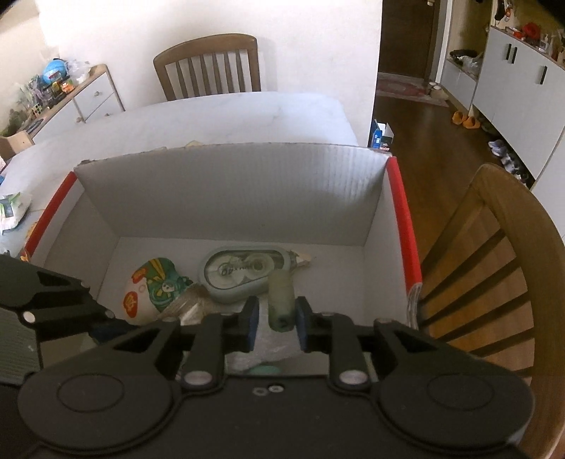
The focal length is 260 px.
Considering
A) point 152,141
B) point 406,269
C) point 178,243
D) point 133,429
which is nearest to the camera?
point 133,429

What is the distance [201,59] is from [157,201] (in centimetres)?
104.1

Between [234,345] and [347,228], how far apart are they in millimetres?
156

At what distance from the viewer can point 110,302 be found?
8.87 inches

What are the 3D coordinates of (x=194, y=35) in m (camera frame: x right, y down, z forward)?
(-0.360, -0.894, 0.836)

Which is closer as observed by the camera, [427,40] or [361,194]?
[361,194]

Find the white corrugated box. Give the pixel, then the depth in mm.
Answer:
(229,191), 203 mm

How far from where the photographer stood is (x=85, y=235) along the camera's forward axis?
214 millimetres

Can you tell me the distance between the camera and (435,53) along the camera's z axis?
70.44 inches

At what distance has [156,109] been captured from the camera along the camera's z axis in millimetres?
468

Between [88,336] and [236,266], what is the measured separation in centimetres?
17.5

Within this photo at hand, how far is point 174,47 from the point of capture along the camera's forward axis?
2.641 feet

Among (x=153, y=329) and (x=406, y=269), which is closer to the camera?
(x=153, y=329)

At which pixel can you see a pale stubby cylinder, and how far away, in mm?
[280,304], 138 mm

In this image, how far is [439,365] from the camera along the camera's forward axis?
2.14 inches

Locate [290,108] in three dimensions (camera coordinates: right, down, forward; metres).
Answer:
(0.022, -0.224, 0.404)

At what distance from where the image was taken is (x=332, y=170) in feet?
0.58

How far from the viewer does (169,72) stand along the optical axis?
0.92 m

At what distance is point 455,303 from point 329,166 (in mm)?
413
